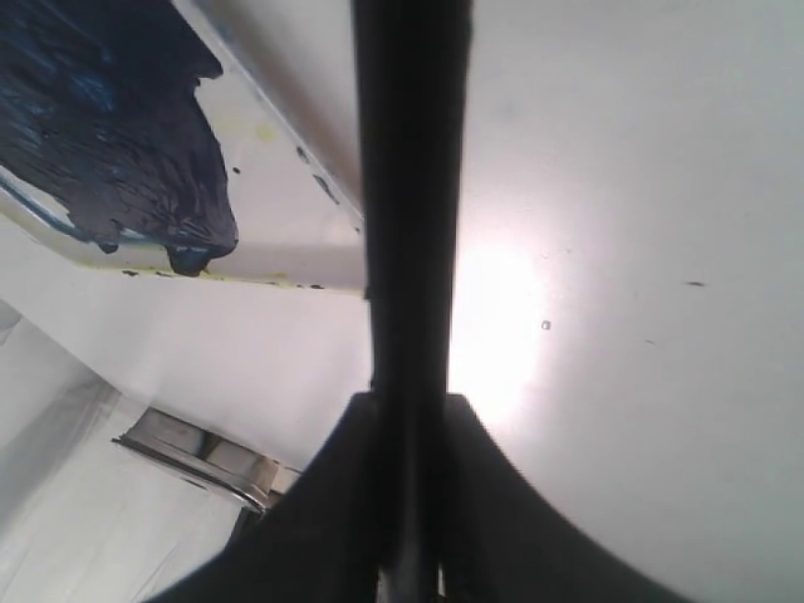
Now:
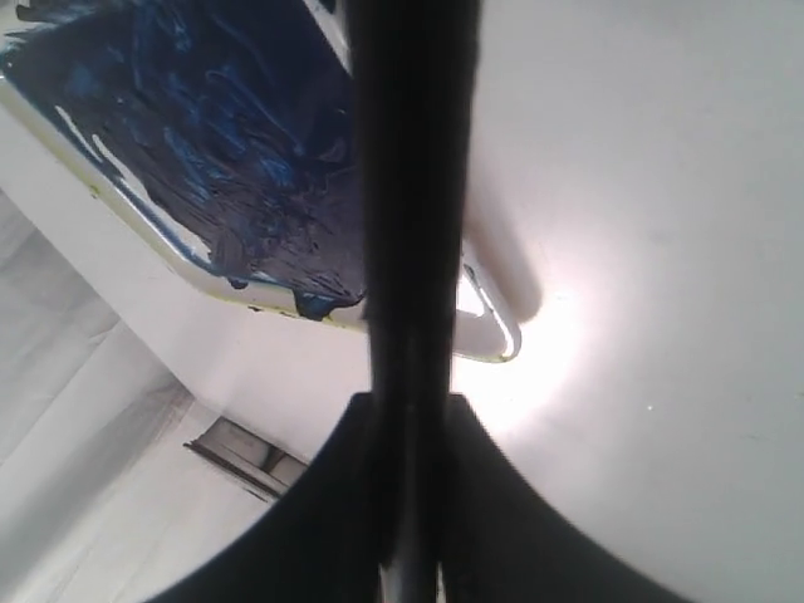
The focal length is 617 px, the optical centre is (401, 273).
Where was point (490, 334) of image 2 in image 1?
hidden
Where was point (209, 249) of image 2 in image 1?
[66, 209]
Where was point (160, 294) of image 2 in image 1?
[43, 275]
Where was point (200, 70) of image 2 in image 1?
out of view
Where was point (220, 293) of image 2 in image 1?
[91, 260]
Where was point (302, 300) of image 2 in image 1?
[175, 256]
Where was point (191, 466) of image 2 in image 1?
[123, 462]
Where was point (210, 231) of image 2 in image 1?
[59, 186]
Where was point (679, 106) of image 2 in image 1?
out of view
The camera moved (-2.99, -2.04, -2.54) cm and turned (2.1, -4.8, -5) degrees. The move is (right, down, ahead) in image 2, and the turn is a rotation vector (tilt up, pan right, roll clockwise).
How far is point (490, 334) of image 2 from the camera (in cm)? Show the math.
Match in image 1: hidden, so can't triangulate
Depth by eye ≈ 24.6 cm
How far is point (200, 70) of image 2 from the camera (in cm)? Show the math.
Match in image 1: out of view, so can't triangulate
Depth by eye ≈ 21.8 cm
